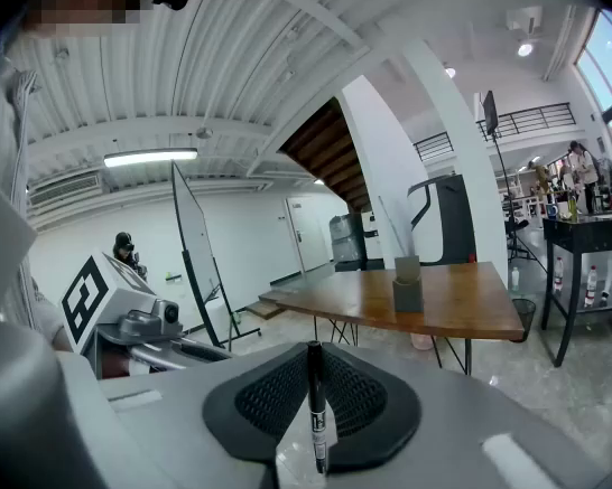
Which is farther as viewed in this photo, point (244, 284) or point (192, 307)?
point (244, 284)

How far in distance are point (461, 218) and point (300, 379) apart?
168.5cm

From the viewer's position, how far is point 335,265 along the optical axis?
3.091m

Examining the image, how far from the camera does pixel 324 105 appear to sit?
1.911 meters

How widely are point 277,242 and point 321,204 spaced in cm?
180.6

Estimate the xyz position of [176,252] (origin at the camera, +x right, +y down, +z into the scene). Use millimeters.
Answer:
(-2401, 115, 2746)

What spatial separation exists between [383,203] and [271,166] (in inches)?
98.25

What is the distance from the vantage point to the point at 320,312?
2.141ft

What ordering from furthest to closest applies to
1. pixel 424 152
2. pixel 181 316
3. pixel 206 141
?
pixel 424 152, pixel 181 316, pixel 206 141

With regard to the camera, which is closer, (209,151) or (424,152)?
(209,151)

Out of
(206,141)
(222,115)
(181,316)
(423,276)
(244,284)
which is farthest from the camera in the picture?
(244,284)

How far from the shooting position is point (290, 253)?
162.68 inches

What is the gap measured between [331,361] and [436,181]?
5.711 ft

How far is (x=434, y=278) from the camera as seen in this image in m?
0.636

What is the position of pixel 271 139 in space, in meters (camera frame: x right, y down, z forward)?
(-0.508, -1.534, 2.258)

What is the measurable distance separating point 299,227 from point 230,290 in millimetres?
2247

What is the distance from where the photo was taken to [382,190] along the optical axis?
1.507 metres

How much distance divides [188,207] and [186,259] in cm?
53.0

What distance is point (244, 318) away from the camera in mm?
2803

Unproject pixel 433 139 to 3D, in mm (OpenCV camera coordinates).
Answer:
(3677, -3189, 3823)

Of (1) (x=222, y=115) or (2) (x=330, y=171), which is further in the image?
(2) (x=330, y=171)

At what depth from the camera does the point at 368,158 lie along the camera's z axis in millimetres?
1448

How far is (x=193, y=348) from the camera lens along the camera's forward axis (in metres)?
0.126
